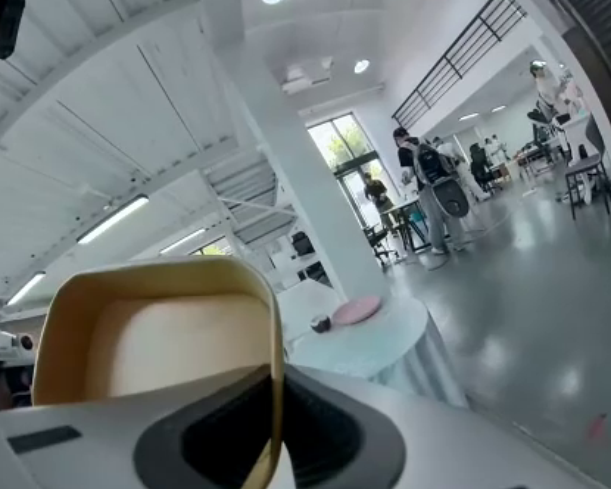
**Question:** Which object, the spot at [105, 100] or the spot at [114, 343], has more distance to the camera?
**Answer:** spot at [105, 100]

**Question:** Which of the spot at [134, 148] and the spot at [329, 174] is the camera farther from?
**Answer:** spot at [134, 148]

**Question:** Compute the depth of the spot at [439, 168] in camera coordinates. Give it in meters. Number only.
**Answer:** 2.23

